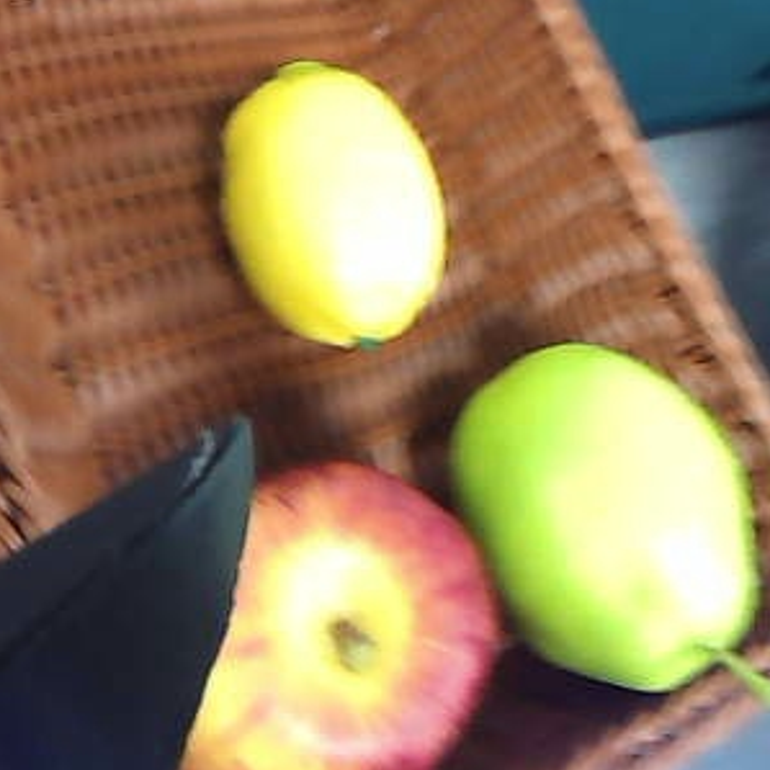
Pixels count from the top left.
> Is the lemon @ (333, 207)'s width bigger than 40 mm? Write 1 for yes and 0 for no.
1
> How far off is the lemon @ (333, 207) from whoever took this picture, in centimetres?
approximately 29.3 cm
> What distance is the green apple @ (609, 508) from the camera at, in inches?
approximately 10.7 in
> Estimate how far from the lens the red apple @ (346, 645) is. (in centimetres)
approximately 24.1 cm
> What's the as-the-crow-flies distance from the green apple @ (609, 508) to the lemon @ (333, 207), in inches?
approximately 3.9 in
